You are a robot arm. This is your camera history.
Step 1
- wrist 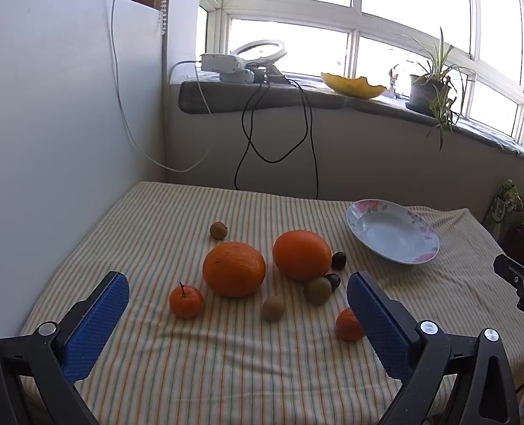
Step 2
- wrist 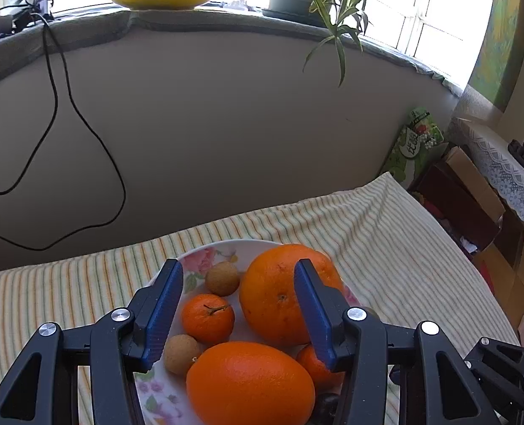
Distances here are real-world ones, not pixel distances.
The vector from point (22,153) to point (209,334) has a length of 0.343 m.
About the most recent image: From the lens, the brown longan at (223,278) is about 0.182 m away.
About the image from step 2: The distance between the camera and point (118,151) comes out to 0.333 m.
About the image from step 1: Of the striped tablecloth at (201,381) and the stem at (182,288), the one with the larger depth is the stem.
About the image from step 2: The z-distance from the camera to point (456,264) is 0.275 m.
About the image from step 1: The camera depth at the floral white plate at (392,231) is 0.429 m.
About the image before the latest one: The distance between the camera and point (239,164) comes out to 0.672 m.
